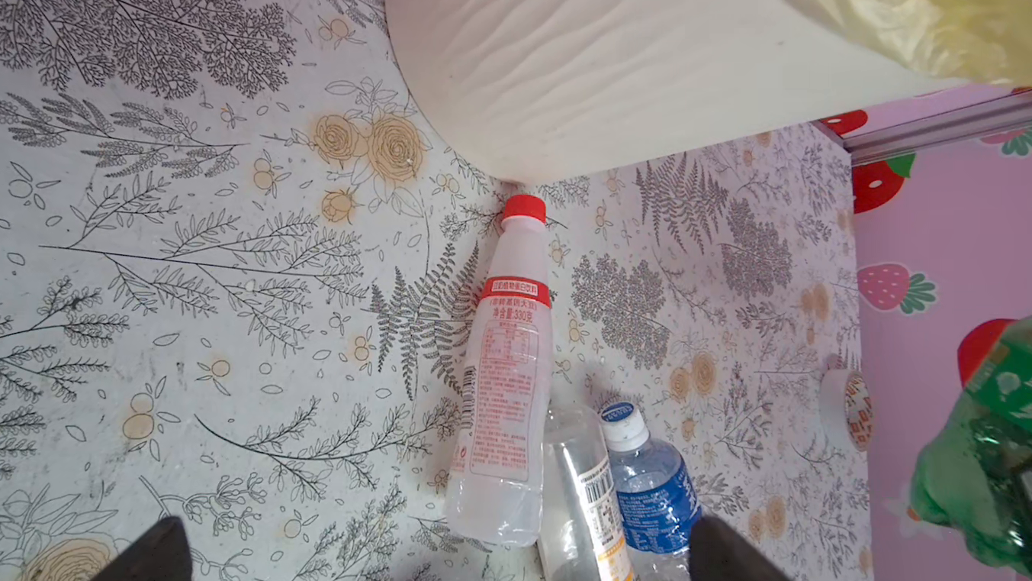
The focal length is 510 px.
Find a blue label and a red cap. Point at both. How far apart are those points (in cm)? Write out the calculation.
Blue label: pixel (660, 512), depth ≈ 35.4 cm
Red cap: pixel (523, 204), depth ≈ 35.9 cm
Gap in the image plane ≈ 22.0 cm
Depth gap = 35.9 - 35.4 = 0.5 cm
Distance = sqrt(gap in the image plane^2 + depth gap^2) = sqrt(22.0^2 + 0.5^2) = 22.0 cm
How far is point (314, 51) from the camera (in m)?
0.313
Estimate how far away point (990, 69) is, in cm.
16.1
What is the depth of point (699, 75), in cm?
21.6
